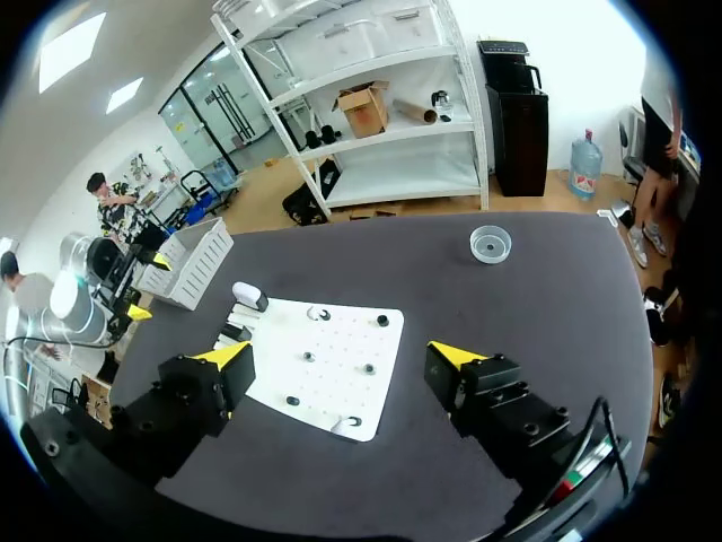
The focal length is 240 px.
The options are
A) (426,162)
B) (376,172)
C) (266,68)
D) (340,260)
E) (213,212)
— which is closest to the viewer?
(340,260)

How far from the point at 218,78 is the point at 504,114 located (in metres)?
3.823

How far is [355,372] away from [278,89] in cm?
357.3

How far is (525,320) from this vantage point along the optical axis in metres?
0.212

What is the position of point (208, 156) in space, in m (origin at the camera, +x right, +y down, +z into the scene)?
(-2.578, -1.990, 3.572)

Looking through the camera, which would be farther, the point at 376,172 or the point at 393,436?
the point at 376,172

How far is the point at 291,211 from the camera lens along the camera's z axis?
6.051ft

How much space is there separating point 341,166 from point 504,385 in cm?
215.0

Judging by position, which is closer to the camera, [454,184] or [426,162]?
[454,184]

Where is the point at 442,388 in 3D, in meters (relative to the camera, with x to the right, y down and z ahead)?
(0.039, 0.051, 0.082)

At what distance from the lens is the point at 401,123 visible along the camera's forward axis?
117.0 cm

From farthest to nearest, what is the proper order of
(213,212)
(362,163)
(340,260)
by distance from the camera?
1. (213,212)
2. (362,163)
3. (340,260)

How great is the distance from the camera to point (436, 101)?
1090mm

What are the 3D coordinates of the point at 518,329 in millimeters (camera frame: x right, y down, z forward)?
(193, 74, 210)

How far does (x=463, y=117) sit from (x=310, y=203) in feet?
4.103

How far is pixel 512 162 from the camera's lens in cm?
111.3

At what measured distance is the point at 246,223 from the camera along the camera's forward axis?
7.904 ft

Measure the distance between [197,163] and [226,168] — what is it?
1.442 m

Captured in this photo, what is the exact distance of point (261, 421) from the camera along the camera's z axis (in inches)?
9.67

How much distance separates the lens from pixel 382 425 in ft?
0.670

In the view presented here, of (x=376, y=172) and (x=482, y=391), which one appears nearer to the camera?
(x=482, y=391)

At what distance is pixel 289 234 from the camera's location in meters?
0.499

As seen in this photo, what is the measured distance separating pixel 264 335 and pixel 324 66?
167.0cm
